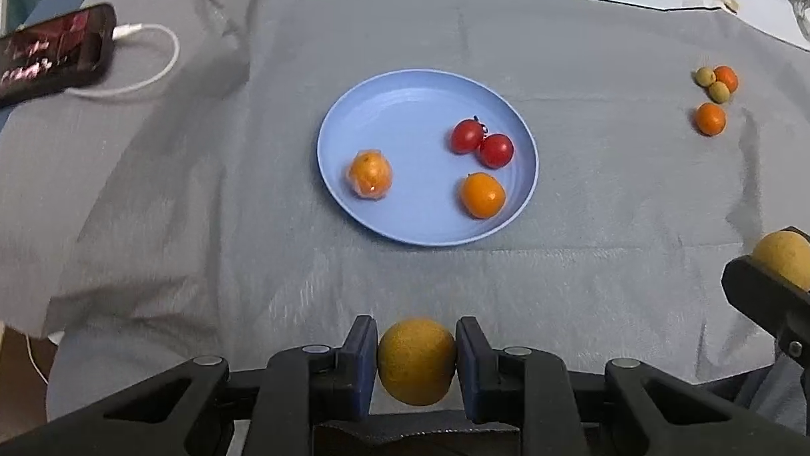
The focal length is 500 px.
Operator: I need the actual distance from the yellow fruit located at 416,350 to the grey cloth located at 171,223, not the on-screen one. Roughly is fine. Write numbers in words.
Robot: twenty-six centimetres
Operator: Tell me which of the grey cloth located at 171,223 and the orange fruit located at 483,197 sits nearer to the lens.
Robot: the grey cloth
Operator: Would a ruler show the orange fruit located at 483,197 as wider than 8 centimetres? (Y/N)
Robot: N
